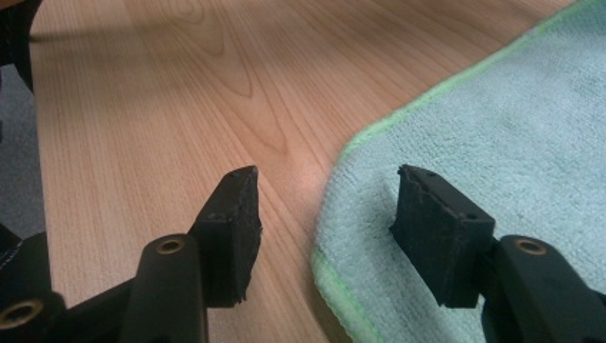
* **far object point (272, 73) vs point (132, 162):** Point (272, 73).
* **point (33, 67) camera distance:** 179 millimeters.
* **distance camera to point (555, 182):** 118 millimeters.
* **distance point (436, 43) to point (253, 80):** 99 millimeters.
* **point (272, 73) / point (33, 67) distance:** 142 millimeters.
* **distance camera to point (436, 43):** 165 millimeters.
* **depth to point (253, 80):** 160 millimeters.
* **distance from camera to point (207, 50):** 175 millimeters.
